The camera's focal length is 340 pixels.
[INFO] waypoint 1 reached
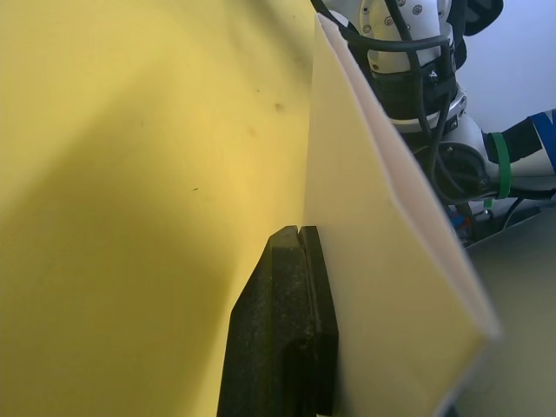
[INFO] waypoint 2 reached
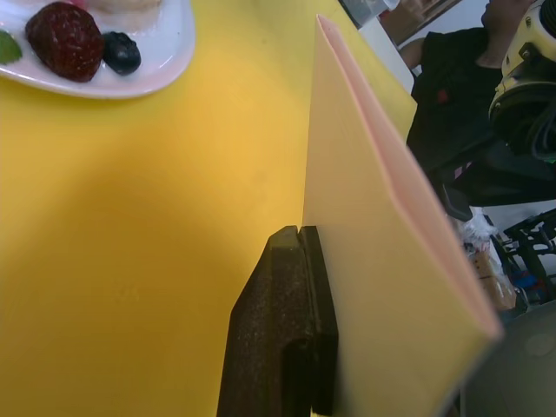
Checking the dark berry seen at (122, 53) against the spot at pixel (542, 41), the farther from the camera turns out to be the spot at pixel (542, 41).
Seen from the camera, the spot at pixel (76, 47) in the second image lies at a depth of 0.10m.
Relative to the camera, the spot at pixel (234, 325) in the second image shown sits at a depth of 0.06m.
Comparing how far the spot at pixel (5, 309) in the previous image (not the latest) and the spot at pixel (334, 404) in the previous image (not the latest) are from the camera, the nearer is the spot at pixel (334, 404) in the previous image (not the latest).
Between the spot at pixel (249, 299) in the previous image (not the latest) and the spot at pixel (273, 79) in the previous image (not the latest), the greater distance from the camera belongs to the spot at pixel (273, 79) in the previous image (not the latest).
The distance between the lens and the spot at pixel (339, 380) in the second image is 0.06m.
